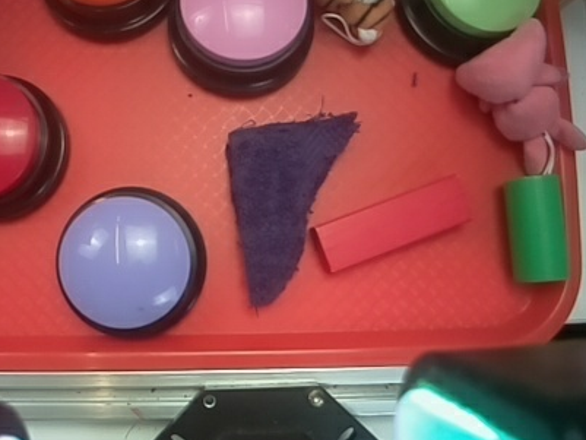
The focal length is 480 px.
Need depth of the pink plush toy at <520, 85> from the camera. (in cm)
28.7 cm.
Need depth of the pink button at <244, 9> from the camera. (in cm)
27.1 cm.
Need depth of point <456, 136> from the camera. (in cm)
32.0 cm.
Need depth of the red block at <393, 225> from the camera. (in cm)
29.3 cm.
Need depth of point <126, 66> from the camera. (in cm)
29.1 cm.
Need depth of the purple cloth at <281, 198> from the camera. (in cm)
28.0 cm.
